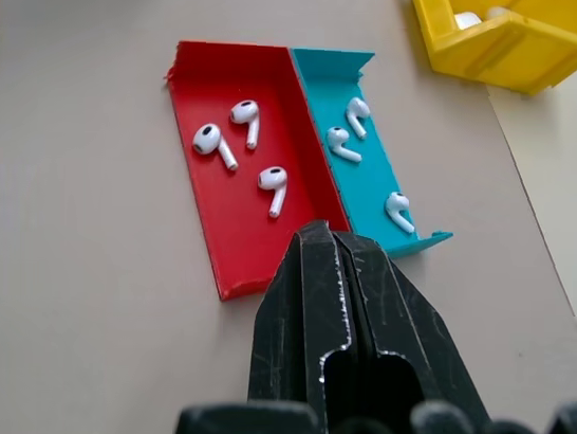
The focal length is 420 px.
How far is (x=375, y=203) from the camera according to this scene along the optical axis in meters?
0.28

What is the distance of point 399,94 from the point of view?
13.37 inches

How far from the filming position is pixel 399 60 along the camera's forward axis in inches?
14.09

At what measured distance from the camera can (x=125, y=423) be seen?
0.607ft

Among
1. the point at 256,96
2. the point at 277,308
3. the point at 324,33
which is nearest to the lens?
the point at 277,308

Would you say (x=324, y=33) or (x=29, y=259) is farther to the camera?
(x=324, y=33)

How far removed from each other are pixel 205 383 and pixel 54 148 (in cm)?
14.3

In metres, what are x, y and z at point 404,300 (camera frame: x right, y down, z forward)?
(0.019, 0.014, 0.068)

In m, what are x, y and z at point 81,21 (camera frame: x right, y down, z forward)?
(-0.126, -0.119, 0.256)

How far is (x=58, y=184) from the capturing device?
214 millimetres

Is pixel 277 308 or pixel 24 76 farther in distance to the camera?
pixel 24 76

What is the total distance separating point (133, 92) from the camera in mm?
251

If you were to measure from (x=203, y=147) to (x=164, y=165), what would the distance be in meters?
0.02

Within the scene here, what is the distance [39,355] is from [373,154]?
23.1cm

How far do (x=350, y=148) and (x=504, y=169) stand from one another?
154mm

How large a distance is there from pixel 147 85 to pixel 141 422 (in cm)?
18.6

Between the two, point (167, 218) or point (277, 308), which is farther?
point (167, 218)

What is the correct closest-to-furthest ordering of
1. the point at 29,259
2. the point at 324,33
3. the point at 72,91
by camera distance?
the point at 29,259
the point at 72,91
the point at 324,33

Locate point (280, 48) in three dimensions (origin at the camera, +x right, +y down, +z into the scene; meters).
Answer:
(-0.005, -0.107, 0.264)

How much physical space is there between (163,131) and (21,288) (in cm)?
11.0

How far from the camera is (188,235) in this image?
22.9 cm

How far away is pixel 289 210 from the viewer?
10.05 inches

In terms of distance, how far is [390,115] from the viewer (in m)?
0.33
